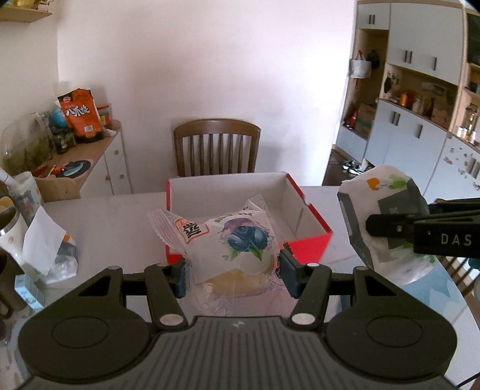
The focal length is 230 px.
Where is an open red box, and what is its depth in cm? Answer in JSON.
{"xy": [312, 243], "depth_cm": 35.7}
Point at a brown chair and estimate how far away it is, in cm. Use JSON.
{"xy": [216, 146], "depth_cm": 121.4}
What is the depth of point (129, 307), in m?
0.324
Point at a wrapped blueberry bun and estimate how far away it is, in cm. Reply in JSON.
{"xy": [228, 240], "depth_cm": 12.4}
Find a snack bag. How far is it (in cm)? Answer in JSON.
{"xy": [363, 204], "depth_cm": 17.9}
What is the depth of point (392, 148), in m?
1.997
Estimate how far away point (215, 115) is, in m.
1.120
